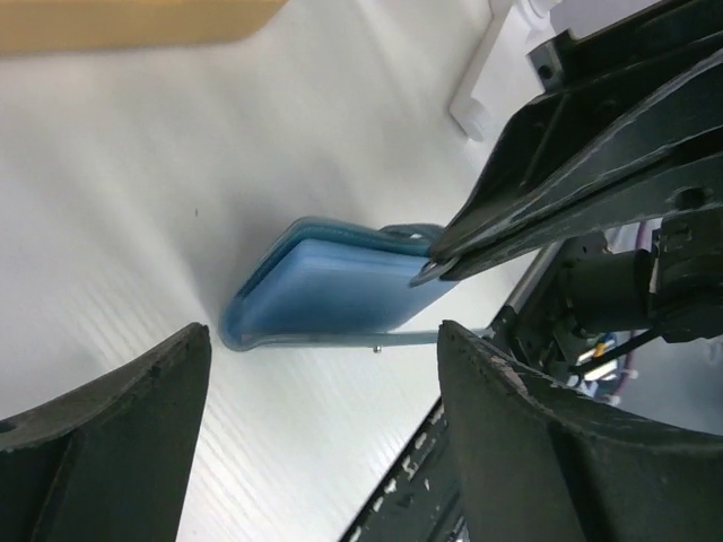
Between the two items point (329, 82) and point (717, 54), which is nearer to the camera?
point (717, 54)

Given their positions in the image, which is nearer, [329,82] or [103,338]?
[103,338]

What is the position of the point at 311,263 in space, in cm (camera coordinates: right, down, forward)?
(-1.9, -0.3, 18.4)

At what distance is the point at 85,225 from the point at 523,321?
30.1 cm

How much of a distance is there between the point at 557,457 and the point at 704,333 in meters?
0.332

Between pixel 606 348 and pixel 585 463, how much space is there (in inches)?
16.94

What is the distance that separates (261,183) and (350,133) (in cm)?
7.8

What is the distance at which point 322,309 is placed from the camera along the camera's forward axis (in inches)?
8.63

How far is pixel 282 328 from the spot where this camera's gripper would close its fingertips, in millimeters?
76

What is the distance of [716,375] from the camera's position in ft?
2.150

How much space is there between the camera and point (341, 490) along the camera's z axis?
0.814 ft

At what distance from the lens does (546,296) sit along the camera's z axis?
0.398 m

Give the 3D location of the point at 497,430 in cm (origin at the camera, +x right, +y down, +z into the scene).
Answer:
(2.7, 3.2, 9.8)

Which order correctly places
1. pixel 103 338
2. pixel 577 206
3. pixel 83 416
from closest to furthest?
1. pixel 83 416
2. pixel 577 206
3. pixel 103 338

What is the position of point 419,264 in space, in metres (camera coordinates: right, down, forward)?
(0.025, -0.003, 0.215)

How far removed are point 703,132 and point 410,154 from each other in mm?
201

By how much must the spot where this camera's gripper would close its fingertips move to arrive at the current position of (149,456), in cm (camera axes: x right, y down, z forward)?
(-3.0, 1.8, -5.4)

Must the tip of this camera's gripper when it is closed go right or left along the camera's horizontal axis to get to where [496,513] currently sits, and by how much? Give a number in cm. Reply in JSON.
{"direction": "right", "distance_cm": 3.9}

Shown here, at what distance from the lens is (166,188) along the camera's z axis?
0.215 metres

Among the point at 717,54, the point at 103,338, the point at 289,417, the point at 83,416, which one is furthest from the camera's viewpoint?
the point at 289,417

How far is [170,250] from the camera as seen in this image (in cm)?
21.1

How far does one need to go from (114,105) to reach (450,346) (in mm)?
177

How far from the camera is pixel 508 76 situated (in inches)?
15.91

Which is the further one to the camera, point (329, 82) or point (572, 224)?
point (329, 82)

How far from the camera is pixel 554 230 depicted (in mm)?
167

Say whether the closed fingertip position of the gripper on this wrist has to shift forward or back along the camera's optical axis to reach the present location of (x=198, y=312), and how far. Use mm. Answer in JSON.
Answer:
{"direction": "forward", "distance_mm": 66}

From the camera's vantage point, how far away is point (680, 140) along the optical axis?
5.92 inches
